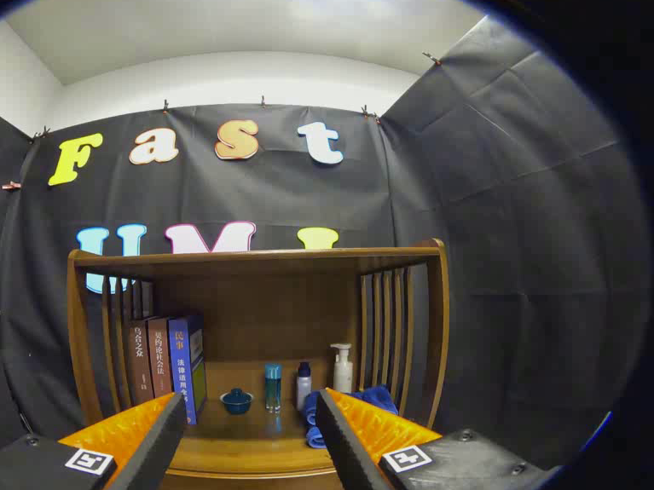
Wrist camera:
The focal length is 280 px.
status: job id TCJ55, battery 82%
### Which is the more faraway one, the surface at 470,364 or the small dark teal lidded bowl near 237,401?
the surface at 470,364

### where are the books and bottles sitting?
on a brown shelf unit

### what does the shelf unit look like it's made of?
wood

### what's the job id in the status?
it's TCJ55

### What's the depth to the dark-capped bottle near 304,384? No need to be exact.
roughly 54 centimetres

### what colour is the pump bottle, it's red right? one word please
white

